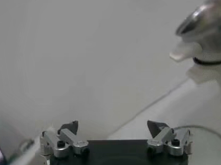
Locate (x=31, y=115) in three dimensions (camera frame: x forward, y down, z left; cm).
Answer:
(78.0, 15.4, 36.4)

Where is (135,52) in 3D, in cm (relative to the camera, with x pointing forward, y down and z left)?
(67.9, -11.7, -9.7)

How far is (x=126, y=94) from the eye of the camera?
0.720 m

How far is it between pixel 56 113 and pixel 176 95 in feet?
1.676

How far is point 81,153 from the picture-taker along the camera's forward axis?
0.154 metres

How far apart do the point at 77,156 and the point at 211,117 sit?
1.280ft

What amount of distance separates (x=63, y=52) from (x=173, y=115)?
478 millimetres

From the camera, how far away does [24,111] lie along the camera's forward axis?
779mm

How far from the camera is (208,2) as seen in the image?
429 mm

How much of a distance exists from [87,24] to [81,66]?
6.52 inches

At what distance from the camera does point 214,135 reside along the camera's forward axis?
1.231 ft

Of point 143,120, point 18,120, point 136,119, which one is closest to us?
point 143,120

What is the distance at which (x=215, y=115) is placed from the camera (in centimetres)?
42.2

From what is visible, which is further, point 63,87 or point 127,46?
point 63,87

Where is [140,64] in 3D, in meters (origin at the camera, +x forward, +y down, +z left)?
(0.688, -0.071, -0.119)

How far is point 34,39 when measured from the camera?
70.0 cm

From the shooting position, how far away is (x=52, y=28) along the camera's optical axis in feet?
2.244

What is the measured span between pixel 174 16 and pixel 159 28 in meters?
0.069

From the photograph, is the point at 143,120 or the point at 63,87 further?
the point at 63,87

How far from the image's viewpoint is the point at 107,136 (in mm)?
767

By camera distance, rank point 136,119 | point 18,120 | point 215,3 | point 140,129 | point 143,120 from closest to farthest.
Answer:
point 215,3 → point 140,129 → point 143,120 → point 136,119 → point 18,120

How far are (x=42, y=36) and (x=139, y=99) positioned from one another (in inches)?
18.76
